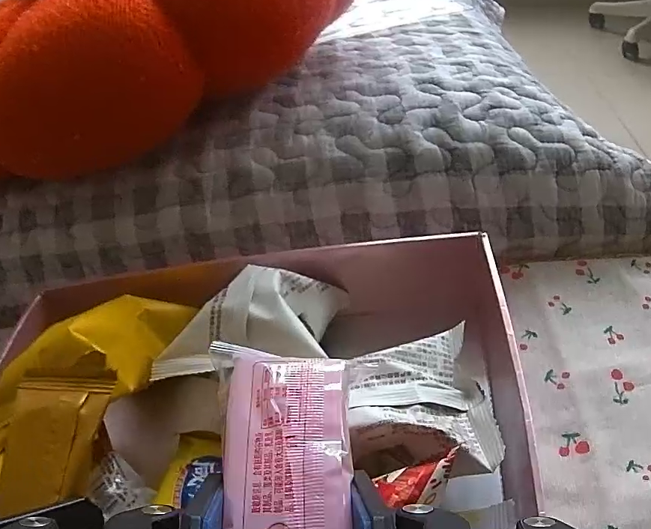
Does the photo show a pink box? Reply YES or NO.

YES

Point to the pink snack packet.

289,461

